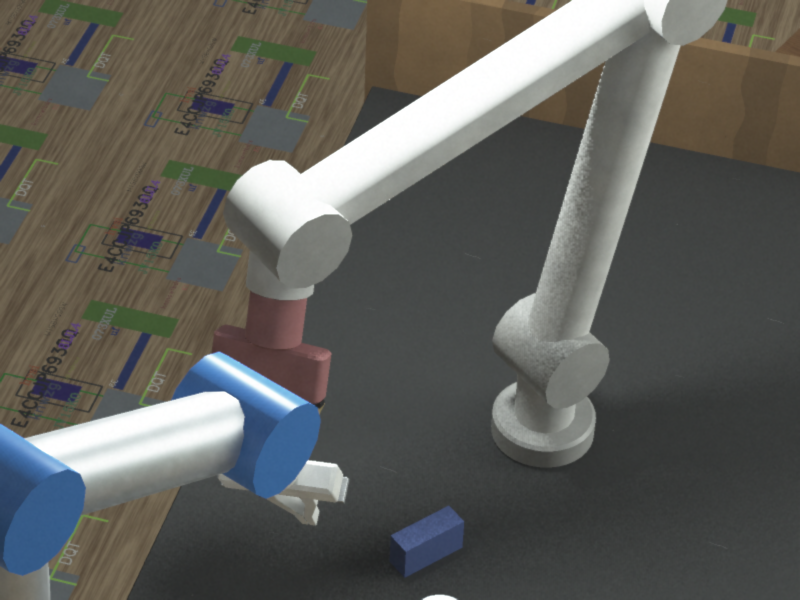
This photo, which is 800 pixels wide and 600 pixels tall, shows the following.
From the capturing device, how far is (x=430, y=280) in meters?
3.173

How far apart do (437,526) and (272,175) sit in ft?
1.568

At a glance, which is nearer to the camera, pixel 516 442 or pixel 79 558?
pixel 516 442

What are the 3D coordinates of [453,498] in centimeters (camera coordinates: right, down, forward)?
(6.2, 22.9, 290.0)

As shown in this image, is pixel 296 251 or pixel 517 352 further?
pixel 517 352

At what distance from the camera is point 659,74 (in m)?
2.644

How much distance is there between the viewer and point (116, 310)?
4200mm

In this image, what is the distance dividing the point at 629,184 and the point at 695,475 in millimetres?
404

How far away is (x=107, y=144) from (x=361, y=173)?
6.638 ft

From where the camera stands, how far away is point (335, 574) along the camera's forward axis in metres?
2.810

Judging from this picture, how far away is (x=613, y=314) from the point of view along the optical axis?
3.138 m

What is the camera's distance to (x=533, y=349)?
112.22 inches

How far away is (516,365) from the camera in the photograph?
9.434ft

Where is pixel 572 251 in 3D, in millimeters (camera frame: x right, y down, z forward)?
(190, -53, 2774)

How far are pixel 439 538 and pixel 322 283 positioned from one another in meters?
0.479

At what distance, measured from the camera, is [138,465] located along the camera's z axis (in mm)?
2020

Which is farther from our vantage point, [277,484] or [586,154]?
[586,154]
